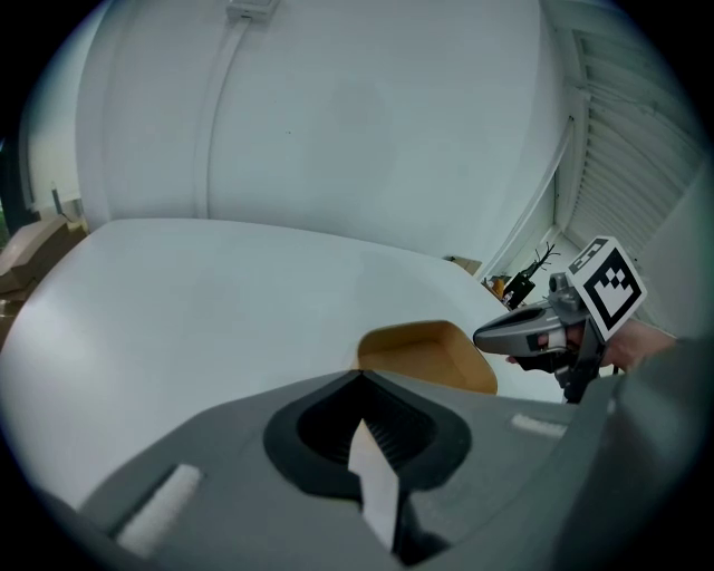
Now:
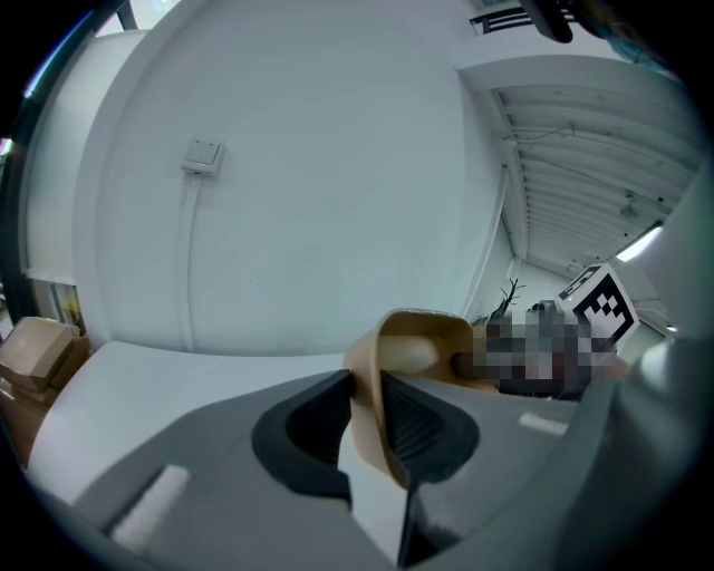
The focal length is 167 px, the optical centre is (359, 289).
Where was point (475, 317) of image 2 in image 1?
[501, 272]
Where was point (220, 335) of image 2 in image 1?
[240, 202]
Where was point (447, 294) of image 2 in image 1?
[488, 231]
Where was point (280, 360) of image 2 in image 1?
[310, 237]
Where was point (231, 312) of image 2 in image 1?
[258, 172]
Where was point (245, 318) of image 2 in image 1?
[274, 182]
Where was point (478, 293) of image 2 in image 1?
[509, 250]
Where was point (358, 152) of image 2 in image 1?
out of view
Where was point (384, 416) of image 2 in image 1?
on the gripper
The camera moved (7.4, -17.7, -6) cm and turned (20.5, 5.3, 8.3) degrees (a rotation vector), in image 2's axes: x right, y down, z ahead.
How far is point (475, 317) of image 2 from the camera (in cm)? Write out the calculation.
Same point in image 1: (501, 272)
Lens distortion: too large to triangulate
Depth by eye ≈ 264.6 cm
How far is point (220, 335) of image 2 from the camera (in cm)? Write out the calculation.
Same point in image 1: (240, 202)
Lens distortion: too large to triangulate
Depth by eye ≈ 40.1 cm
